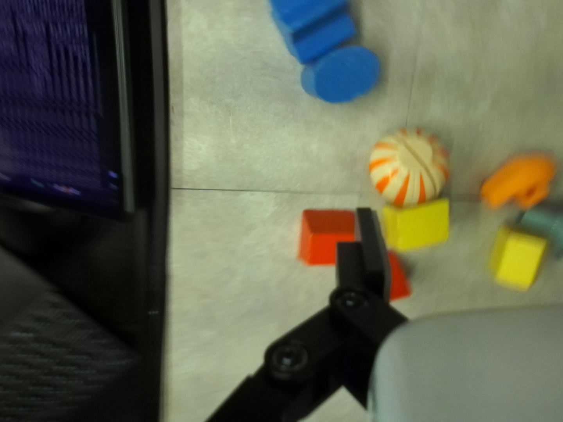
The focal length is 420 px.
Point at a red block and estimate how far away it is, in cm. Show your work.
Location: (328, 224)
Edge pixels: (327, 210), (327, 264)
Apparent size = 264 − 210 = 54 px
Real size ≈ 4.2 cm
Depth = focal length × real size / apparent size = 420 × 4.2 / 54 = 32.7 cm
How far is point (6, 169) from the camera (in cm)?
28.8
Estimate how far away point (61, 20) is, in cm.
24.4
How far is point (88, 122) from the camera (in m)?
0.258
